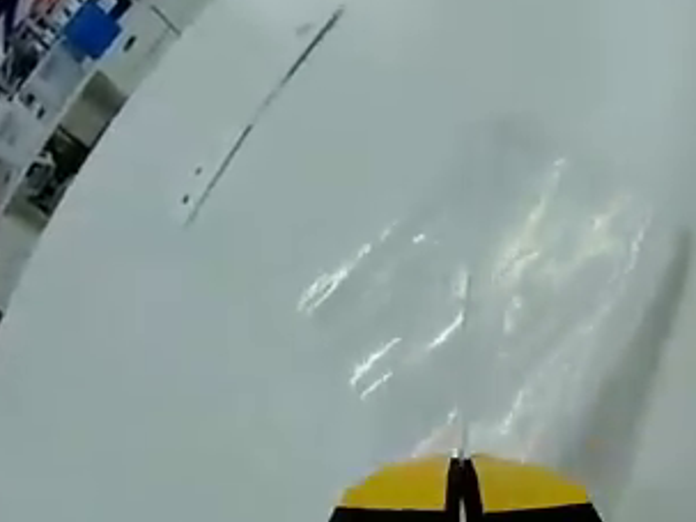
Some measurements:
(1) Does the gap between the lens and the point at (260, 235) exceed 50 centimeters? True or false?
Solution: False
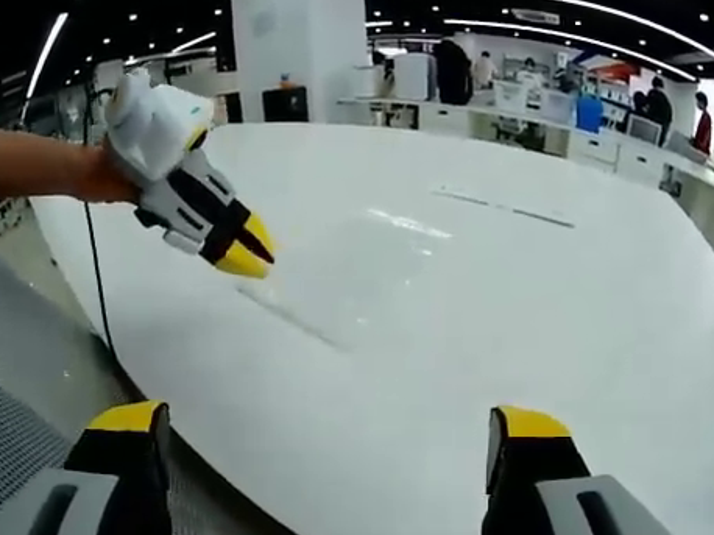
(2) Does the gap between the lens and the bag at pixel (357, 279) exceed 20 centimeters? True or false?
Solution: True
